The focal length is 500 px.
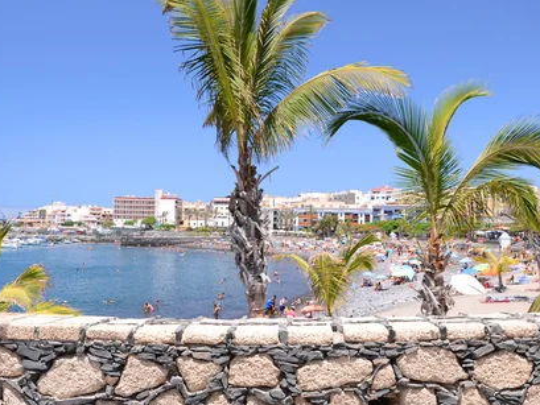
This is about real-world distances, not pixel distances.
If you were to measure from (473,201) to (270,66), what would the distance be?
3.11 meters

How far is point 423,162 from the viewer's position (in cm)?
617

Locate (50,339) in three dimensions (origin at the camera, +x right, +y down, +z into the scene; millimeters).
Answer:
(-1531, 958, 3517)

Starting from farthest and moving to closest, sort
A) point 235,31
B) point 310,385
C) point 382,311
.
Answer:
point 382,311, point 235,31, point 310,385

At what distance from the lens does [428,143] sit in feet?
20.0

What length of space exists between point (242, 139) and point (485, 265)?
3105 centimetres

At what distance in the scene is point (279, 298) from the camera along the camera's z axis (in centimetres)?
3773

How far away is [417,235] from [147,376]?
4.74m

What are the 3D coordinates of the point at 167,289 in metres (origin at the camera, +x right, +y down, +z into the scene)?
(-9.25, 7.81, 45.12)

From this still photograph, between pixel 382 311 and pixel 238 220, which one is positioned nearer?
pixel 238 220

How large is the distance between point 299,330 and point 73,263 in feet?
256

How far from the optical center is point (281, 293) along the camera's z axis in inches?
1667

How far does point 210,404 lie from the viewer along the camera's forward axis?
3.45m

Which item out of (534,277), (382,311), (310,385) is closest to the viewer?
(310,385)

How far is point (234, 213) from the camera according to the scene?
21.8 ft

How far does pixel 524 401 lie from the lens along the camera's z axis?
3614 mm

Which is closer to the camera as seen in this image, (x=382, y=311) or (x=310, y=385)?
(x=310, y=385)

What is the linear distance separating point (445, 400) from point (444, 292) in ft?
10.0

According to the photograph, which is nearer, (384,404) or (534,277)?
(384,404)

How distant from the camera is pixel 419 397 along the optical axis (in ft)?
11.6

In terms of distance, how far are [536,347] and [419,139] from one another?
3.08 m

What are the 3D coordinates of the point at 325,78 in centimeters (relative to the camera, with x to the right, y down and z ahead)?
(69, -154, 620)

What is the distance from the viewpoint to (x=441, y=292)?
20.9ft
